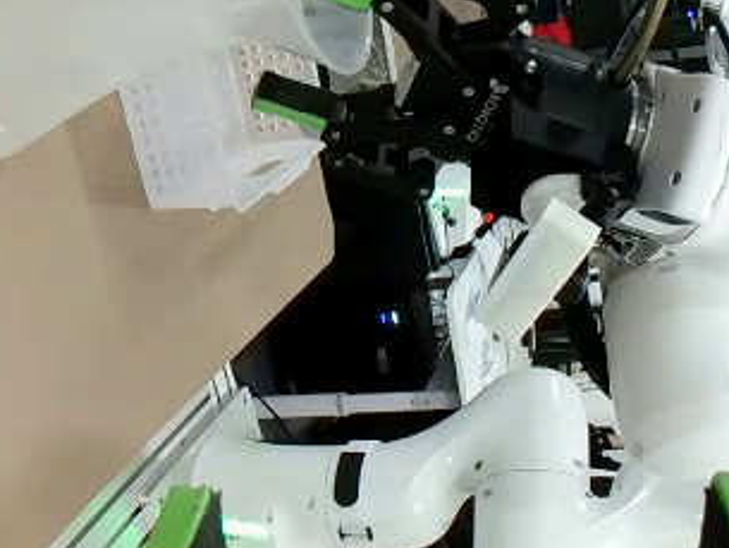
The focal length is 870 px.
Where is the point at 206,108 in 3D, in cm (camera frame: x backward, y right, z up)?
(-56.0, -10.5, 10.8)

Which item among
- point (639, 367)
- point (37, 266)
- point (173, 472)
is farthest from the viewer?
point (173, 472)

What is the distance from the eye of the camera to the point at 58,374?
492 mm

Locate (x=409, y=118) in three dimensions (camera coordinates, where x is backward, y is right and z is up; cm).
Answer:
(-40.8, 2.1, 7.4)

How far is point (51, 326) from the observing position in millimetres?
494

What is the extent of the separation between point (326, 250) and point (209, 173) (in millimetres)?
355

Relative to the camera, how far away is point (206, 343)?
669 mm

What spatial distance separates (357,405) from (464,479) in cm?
129.6

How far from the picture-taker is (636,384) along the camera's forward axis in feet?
1.469

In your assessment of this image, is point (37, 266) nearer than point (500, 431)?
Yes

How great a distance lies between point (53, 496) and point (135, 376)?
0.118 metres

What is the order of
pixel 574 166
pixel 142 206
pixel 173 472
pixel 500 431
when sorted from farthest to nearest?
pixel 173 472
pixel 500 431
pixel 142 206
pixel 574 166

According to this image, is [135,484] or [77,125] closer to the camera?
[77,125]

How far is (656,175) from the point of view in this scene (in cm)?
35.3

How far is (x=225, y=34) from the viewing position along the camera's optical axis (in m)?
0.394

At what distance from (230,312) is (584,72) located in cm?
41.6

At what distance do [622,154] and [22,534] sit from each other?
0.368 metres

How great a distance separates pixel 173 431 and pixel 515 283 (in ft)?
1.895

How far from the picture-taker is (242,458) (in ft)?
2.824

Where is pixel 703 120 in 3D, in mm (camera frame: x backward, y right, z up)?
(-330, 137, 63)

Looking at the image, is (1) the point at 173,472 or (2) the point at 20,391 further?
(1) the point at 173,472

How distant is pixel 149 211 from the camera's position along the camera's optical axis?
611 mm

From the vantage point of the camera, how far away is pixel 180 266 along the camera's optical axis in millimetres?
643
